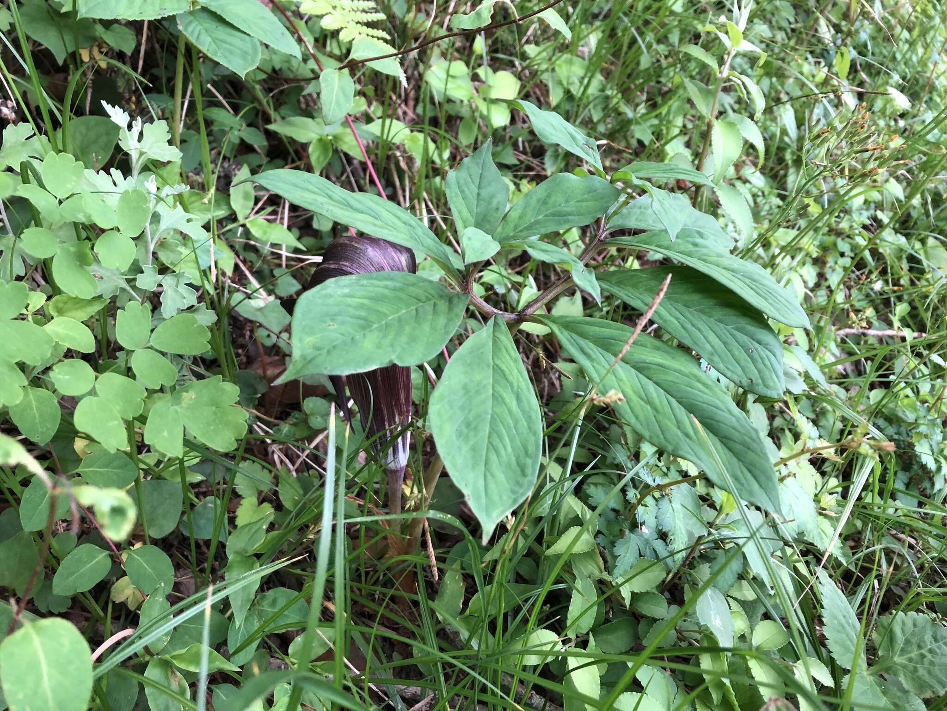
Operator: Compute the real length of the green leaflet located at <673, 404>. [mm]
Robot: about 130 mm
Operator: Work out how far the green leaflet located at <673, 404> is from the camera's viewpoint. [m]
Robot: about 0.337 m
